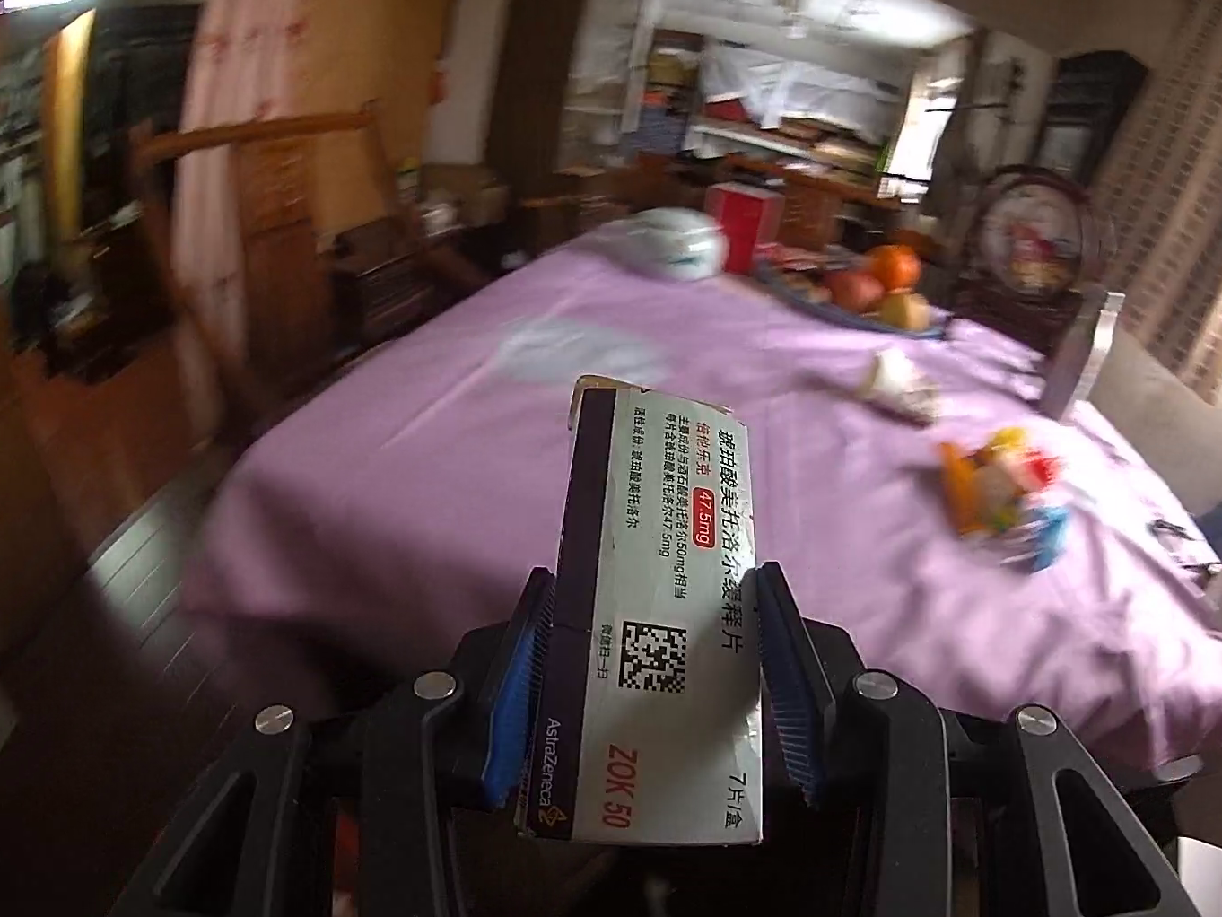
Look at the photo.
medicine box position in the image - [657, 604]
